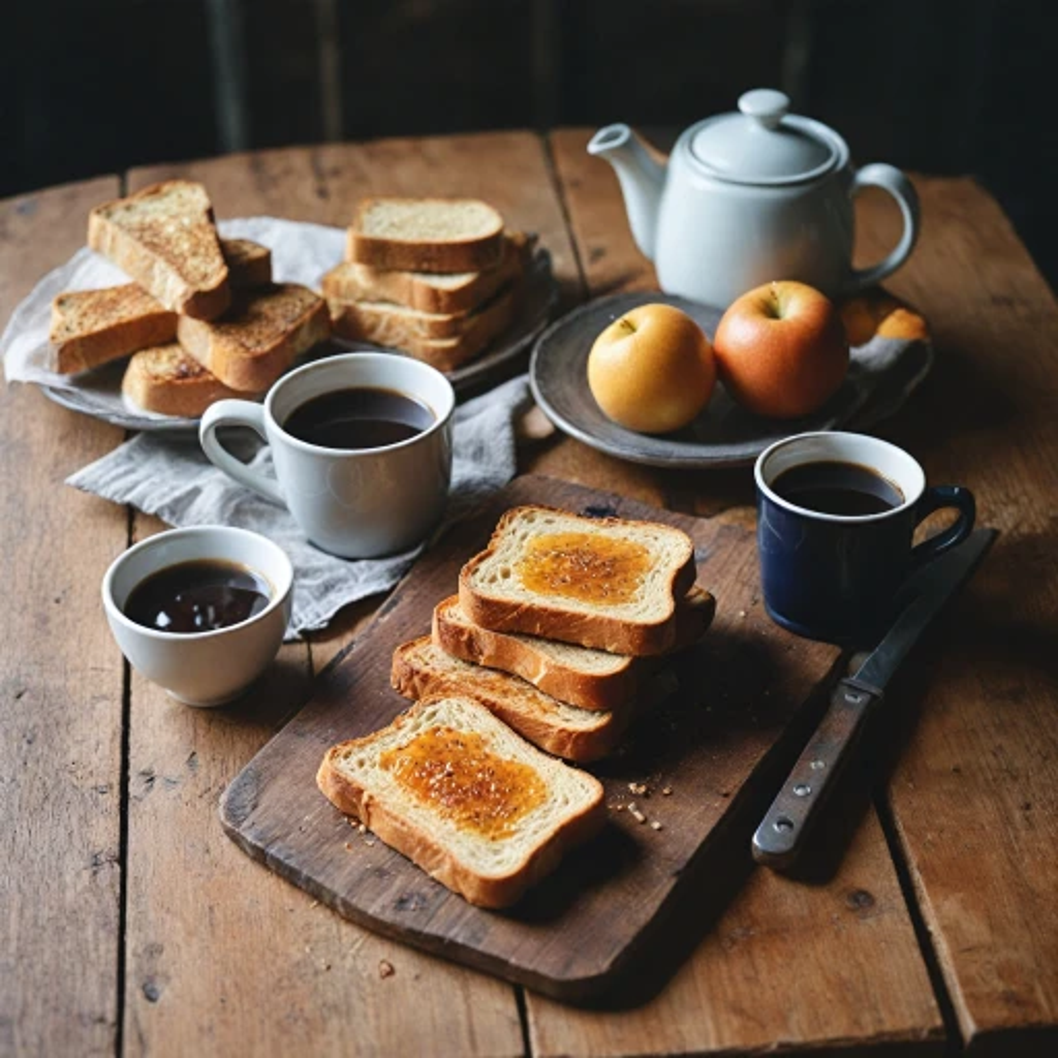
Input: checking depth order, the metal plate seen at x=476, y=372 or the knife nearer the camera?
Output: the knife
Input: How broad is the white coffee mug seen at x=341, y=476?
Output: 11.9 centimetres
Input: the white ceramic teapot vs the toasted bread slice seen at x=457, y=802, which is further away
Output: the white ceramic teapot
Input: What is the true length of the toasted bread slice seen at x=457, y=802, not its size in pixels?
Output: 10.9 centimetres
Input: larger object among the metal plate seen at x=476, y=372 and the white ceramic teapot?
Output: the metal plate
